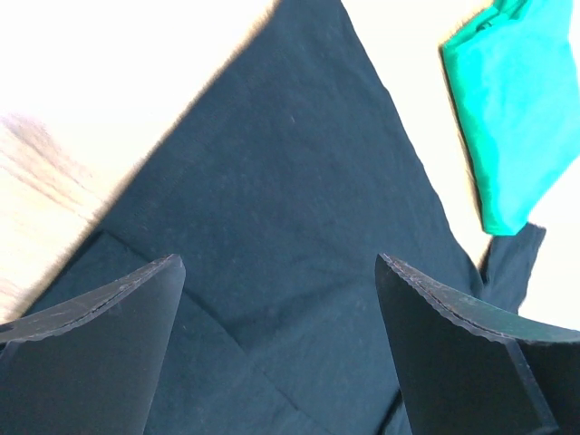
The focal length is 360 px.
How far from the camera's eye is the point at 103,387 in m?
0.09

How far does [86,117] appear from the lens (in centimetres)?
17.7

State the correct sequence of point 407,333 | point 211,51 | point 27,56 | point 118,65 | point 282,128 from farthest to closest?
point 282,128 → point 211,51 → point 118,65 → point 27,56 → point 407,333

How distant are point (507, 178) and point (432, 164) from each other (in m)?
0.10

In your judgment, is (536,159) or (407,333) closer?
(407,333)

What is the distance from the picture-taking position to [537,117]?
391 mm

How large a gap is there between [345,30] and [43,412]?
0.27 metres

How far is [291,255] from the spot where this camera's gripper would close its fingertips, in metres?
0.12

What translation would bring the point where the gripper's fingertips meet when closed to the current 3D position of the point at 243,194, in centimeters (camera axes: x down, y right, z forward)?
(-3.5, -2.7, 8.6)

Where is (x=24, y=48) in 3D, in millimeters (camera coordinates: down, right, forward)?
(-78, -120, 158)

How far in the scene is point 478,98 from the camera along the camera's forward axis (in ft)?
1.08

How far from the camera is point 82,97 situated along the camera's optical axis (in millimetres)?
174

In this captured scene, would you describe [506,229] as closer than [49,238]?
No

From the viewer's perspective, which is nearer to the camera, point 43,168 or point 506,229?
point 43,168

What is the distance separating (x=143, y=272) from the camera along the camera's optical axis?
0.390 feet

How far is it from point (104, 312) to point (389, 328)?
0.10m

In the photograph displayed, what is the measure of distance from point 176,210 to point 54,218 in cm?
6.2

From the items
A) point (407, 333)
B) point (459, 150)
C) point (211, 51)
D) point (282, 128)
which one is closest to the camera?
point (407, 333)

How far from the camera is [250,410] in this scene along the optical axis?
28.4 cm

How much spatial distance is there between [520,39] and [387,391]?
15.32 inches

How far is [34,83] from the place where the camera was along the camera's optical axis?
0.533 ft

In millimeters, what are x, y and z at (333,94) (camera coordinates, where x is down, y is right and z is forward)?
(-94, 30, 260)

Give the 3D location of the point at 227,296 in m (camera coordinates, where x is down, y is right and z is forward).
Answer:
(0.052, -0.045, 0.248)

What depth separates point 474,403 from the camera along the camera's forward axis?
73mm

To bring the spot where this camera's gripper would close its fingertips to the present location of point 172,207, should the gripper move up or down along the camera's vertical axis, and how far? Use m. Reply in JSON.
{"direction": "up", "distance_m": 0.025}

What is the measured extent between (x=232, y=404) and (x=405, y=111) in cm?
28.2

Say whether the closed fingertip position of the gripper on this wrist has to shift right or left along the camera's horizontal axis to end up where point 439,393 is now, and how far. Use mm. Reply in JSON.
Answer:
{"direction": "right", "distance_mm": 43}
